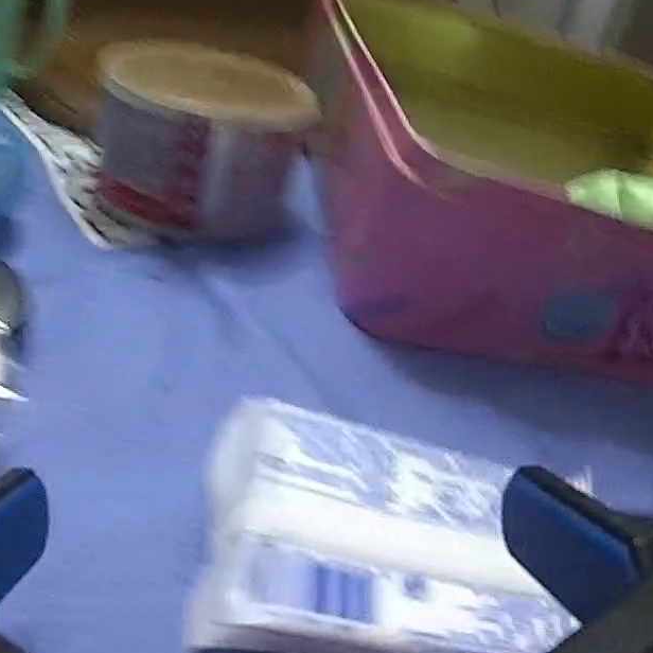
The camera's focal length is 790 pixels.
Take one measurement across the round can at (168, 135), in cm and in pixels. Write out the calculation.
True size ≈ 7.9 cm
Opposite edges: (95, 117), (293, 167)
Size in pixels = sqrt((293 - 95)^2 + (167 - 117)^2) = 204 px
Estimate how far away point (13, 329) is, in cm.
21.1
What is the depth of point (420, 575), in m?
0.175
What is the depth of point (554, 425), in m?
0.261
